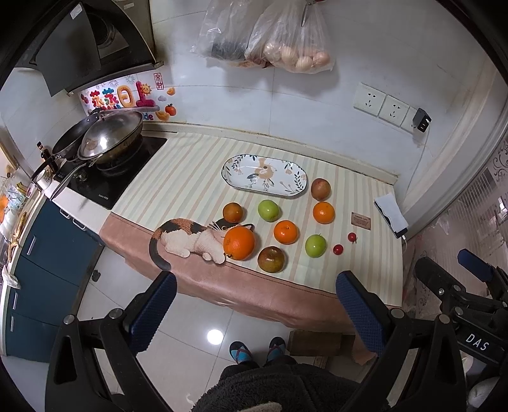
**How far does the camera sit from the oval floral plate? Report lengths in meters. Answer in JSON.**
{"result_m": 0.639}

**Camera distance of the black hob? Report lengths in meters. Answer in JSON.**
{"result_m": 0.601}

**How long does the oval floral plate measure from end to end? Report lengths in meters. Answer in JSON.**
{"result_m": 0.278}

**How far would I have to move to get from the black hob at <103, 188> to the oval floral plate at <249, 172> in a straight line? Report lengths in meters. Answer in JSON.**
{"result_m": 0.592}

